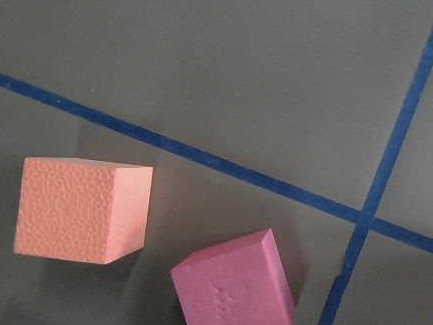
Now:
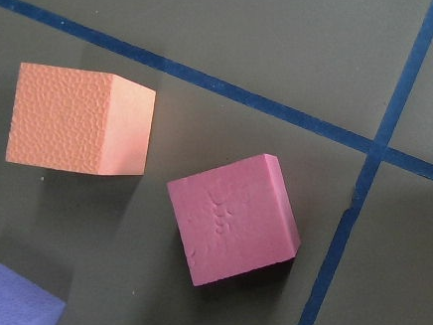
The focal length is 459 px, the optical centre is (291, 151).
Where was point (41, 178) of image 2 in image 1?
hidden
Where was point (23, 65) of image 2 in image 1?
[27, 159]
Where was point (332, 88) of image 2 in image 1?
[321, 163]
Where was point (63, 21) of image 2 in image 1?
[59, 99]
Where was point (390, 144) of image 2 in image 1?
[377, 214]
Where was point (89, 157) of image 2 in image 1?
[96, 248]
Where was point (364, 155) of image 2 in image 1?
[353, 225]
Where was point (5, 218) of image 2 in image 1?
[9, 291]
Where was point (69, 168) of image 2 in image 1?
[76, 259]
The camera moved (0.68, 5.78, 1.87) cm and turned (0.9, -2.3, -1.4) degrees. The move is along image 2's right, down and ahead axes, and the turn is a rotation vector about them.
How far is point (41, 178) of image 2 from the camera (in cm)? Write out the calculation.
Match in image 1: hidden, so can't triangulate
Depth ≈ 33.4 cm
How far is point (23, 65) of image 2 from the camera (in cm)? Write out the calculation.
Match in image 1: (27, 159)
Lens distortion: small
Without the rotation = (27, 159) rotated by (-0.9, 2.3, 1.4) degrees = (51, 160)
Disparity in y = 160 − 65 = 95 px
Pixels from centre = 160 − 151 = 9 px
Depth = (focal length × move down − pixels from centre × move ahead) ÷ disparity = (459 × 5.78 − 9 × 1.87) ÷ 95 = (2653.02 − 16.83) ÷ 95 = 2636.19 ÷ 95 = 27.7 cm
